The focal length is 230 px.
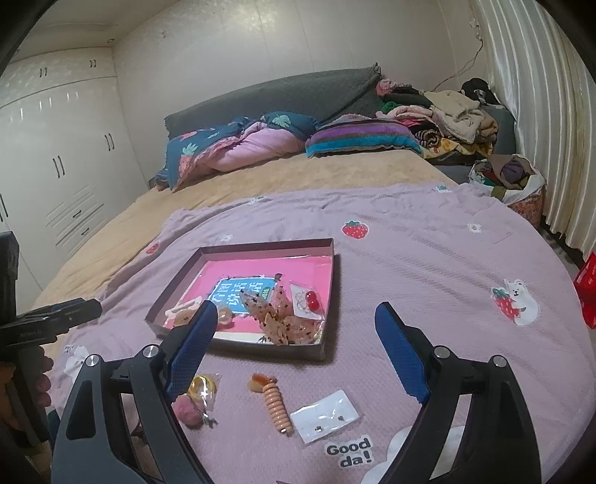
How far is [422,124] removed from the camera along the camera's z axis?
4.097 ft

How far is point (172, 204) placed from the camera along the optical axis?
1067 mm

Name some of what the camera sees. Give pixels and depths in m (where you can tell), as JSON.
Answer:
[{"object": "orange spiral clip", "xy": [276, 404], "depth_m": 0.208}, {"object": "shallow box", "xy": [238, 341]}, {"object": "white earring card", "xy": [324, 415], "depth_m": 0.190}, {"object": "blanket", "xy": [428, 261], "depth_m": 0.353}, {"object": "white wardrobe", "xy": [56, 149]}, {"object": "curtain", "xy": [540, 112]}]

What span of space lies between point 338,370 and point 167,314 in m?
0.292

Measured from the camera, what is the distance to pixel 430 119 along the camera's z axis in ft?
4.020

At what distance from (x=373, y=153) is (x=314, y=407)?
44.69 inches

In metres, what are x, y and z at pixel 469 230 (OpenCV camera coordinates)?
(0.374, -0.030, 0.390)

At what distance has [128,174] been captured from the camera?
85.33 inches

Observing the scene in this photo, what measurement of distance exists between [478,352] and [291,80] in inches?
88.66

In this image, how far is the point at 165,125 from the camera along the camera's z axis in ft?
6.733

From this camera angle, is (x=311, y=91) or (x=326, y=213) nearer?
(x=326, y=213)

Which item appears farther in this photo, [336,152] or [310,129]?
[310,129]

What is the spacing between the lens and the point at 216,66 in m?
1.704

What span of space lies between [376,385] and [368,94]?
83.32 inches

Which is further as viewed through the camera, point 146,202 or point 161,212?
point 146,202

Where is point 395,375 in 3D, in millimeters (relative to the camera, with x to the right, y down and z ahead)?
(115, 152, 216)

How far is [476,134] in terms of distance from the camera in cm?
108.0

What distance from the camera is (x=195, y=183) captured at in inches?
51.70
